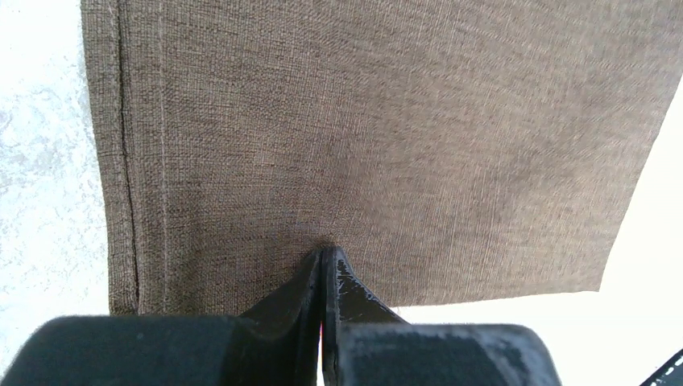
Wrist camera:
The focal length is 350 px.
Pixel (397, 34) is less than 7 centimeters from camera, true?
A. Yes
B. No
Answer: B
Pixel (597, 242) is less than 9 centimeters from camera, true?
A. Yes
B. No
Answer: B
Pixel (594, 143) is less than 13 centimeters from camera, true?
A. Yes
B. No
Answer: B
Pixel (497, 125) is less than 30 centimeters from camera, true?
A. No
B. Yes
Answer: B
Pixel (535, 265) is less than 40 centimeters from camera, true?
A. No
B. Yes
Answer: B
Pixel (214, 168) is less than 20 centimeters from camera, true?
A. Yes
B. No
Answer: A
